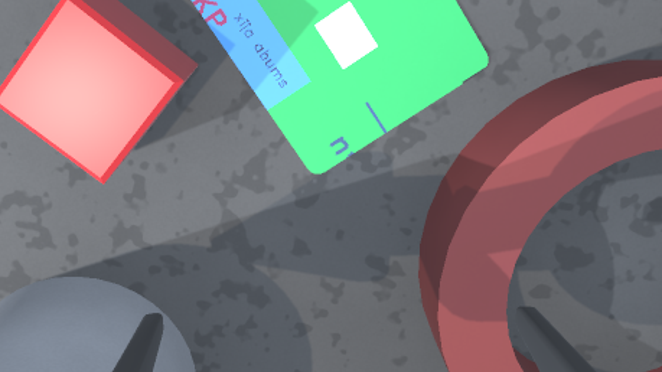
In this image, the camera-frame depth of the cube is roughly 6 inches.
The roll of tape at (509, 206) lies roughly 2 inches from the fingertips.
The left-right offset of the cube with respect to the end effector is 2 inches to the left.
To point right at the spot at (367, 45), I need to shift 0 inches to the right and 2 inches up.
